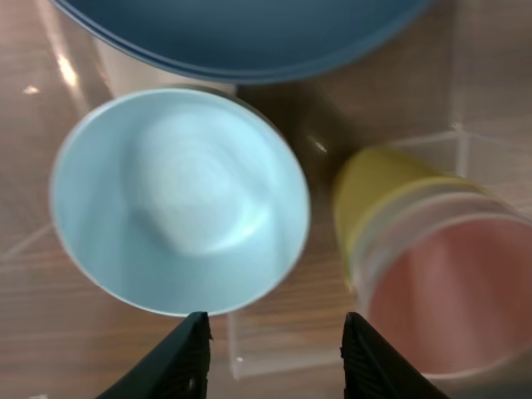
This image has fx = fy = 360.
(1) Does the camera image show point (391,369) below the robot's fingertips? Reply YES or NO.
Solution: YES
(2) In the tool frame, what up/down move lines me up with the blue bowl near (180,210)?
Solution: down: 4.0 cm
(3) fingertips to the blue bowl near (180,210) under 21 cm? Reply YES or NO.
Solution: YES
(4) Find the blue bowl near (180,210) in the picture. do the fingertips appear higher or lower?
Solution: lower
